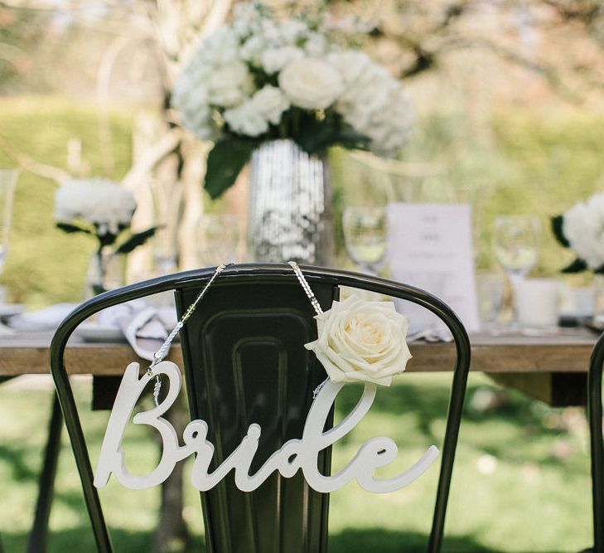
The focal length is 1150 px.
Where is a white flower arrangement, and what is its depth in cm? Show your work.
Pixel: (99, 216)
Edges: (63, 182), (133, 249)
Span in pixels = sqrt((133 - 63)^2 + (249 - 182)^2) = 97 px
Actual span: about 15.3 cm
Depth = focal length * actual span / span in pixels = 1150 * 15.3 / 97 = 181.4 cm
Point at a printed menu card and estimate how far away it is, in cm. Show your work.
Pixel: (434, 259)
Edges: (417, 205), (469, 331)
Span in pixels = sqrt((469 - 417)^2 + (331 - 205)^2) = 136 px
Actual span: about 21.2 cm
Depth = focal length * actual span / span in pixels = 1150 * 21.2 / 136 = 179.3 cm
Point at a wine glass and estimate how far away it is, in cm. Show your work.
Pixel: (516, 248)
Edges: (513, 326), (518, 215)
Span in pixels = sqrt((518 - 513)^2 + (326 - 215)^2) = 111 px
Actual span: about 18.1 cm
Depth = focal length * actual span / span in pixels = 1150 * 18.1 / 111 = 187.5 cm
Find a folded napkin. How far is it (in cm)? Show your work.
Pixel: (118, 316)
Edges: (10, 317), (174, 326)
Span in pixels = sqrt((174 - 10)^2 + (326 - 317)^2) = 164 px
Actual span: about 22.3 cm
Depth = focal length * actual span / span in pixels = 1150 * 22.3 / 164 = 156.4 cm
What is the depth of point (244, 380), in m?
1.287
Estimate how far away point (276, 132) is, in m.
1.972
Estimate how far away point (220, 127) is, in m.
2.010
